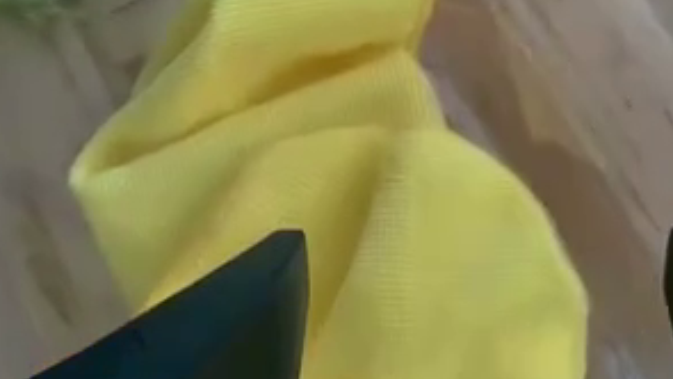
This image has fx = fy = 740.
### Give a pixel on a yellow towel, and its distance along the optical axis in metres. Answer none if you can't see it.
<370, 245>, 0.214m

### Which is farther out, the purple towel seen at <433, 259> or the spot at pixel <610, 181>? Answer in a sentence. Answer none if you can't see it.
none

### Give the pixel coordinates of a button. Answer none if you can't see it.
none

